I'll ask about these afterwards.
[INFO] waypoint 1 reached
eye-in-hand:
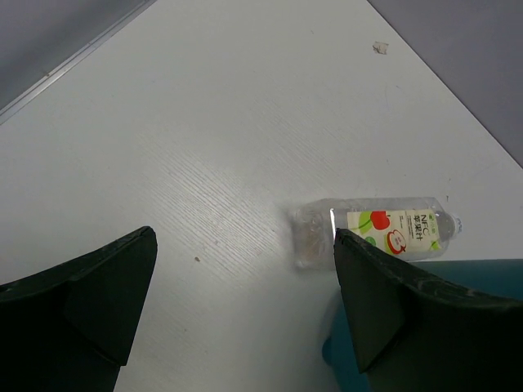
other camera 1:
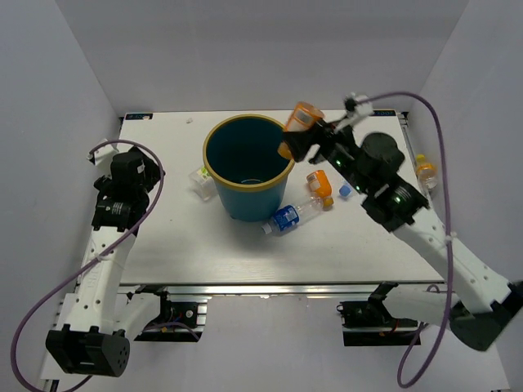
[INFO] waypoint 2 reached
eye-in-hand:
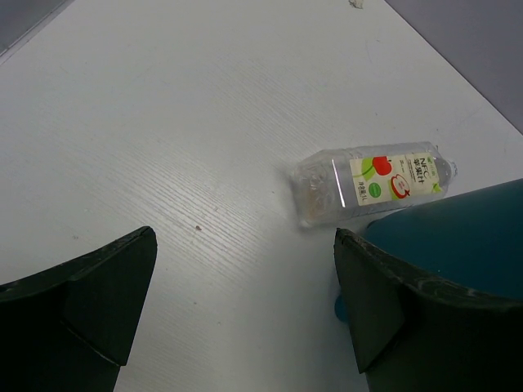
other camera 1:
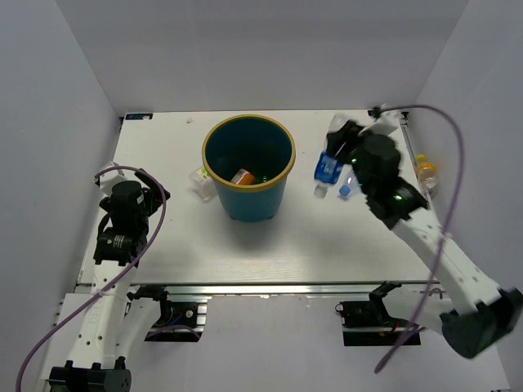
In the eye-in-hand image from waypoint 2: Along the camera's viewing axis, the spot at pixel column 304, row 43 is 44.8cm out.
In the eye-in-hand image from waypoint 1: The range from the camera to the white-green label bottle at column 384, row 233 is 36.2cm.
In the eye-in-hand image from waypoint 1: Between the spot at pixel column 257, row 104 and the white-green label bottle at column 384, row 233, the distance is 22.8cm.
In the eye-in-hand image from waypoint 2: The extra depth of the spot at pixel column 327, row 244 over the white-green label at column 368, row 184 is 6.3cm.
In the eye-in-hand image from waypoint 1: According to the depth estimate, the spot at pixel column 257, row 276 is 39.2cm from the camera.
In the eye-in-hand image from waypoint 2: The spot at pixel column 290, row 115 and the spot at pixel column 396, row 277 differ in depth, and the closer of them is the spot at pixel column 396, row 277.
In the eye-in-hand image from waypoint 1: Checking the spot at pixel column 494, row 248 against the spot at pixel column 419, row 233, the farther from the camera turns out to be the spot at pixel column 494, row 248.
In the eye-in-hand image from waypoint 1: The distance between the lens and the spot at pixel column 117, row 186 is 35.7cm.
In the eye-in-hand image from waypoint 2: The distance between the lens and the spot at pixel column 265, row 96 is 41.1cm.
